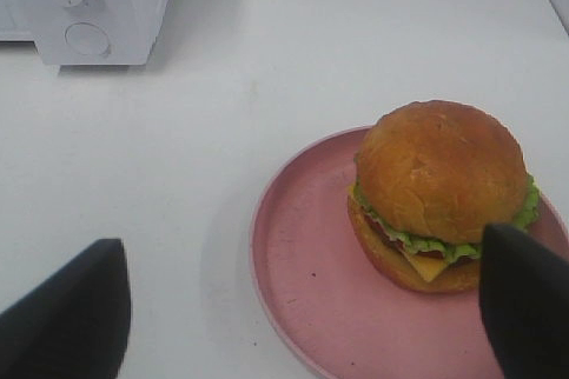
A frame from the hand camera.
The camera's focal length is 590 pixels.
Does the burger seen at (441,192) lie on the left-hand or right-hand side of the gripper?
Confirmed: right.

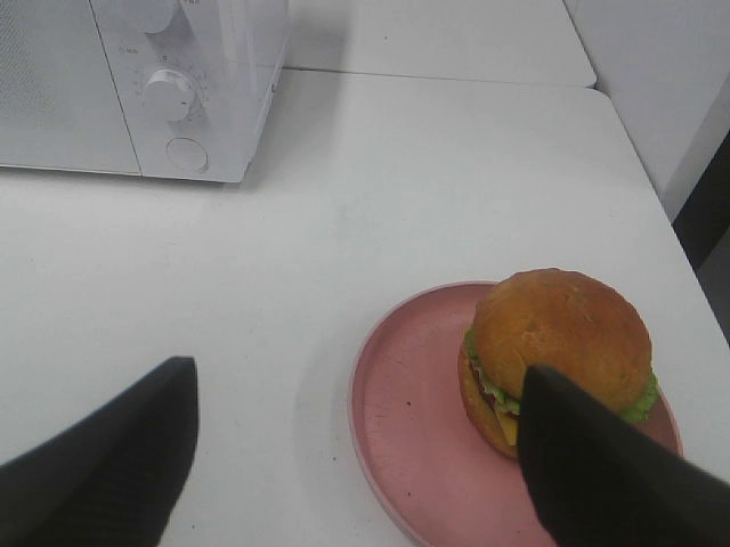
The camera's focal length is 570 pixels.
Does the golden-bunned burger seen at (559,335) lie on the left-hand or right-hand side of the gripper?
Confirmed: right.

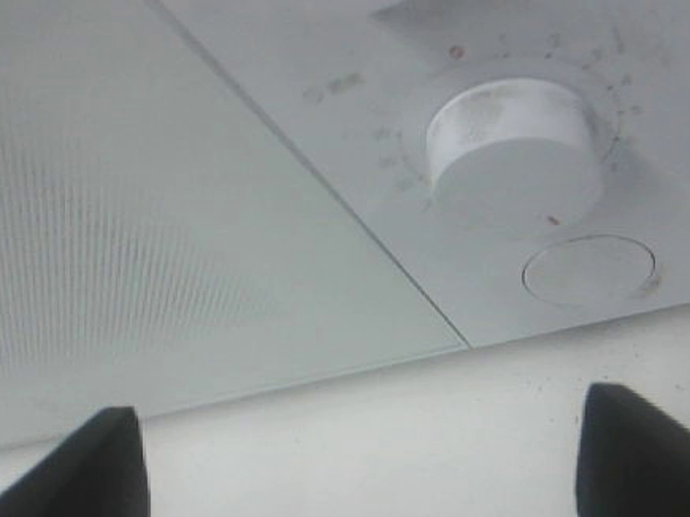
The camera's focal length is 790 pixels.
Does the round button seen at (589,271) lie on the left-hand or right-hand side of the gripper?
Confirmed: right.

